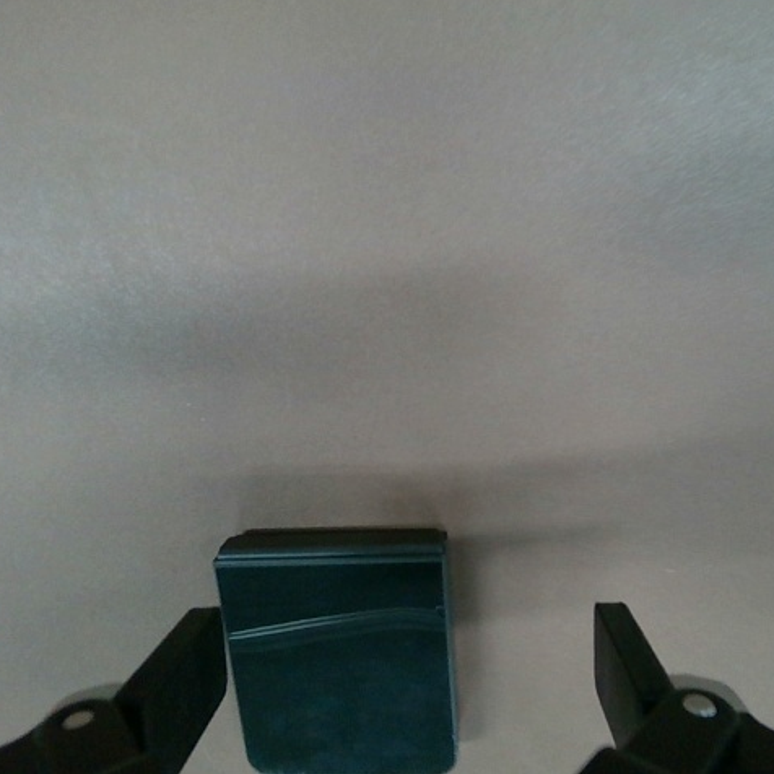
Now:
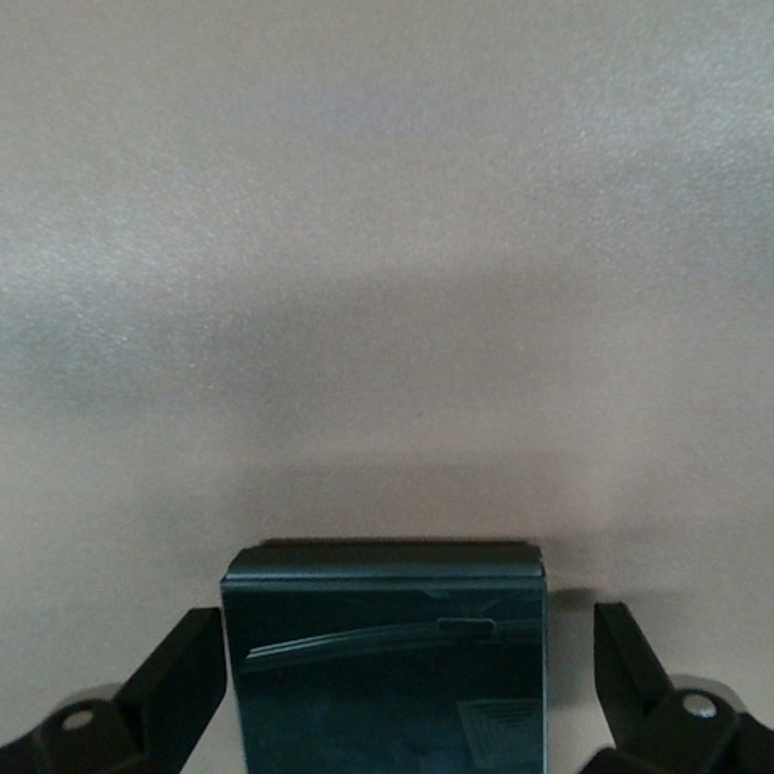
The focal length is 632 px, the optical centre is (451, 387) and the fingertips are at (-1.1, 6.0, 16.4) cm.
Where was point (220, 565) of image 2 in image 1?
[212, 551]
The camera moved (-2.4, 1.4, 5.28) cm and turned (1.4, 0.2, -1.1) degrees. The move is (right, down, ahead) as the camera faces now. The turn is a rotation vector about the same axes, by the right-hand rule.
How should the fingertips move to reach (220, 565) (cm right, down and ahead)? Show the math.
Same point in image 1: (212, 551)
Lens distortion: small
With the camera's turn undone = (212, 551) rotated by (-1.4, -0.2, 1.1) degrees = (205, 563)
Shift in x = 205 − 220 = -15 px
Pixels from centre = 205 − 451 = -246 px
Depth = (focal length × move right − pixels from centre × move ahead) ÷ shift = (632 × (-2.4) − (-246) × 5.28) ÷ (-15) = (-1516.8 − (-1298.88)) ÷ (-15) = -217.92 ÷ (-15) = 14.5 cm
Right of the camera = (x − centre x) × depth ÷ focal length = (220 − 451) × 14.5 ÷ 632 = -5.3 cm
Down from the camera = (y − centre y) × depth ÷ focal length = (565 − 387) × 14.5 ÷ 632 = 4.1 cm
Offset = (right, down, depth) − fingertips = (-5.3, 4.1, 14.5) − (-1.1, 6.0, 16.4) = (-4.2, -1.9, -1.9) cm
Between the fingers? no
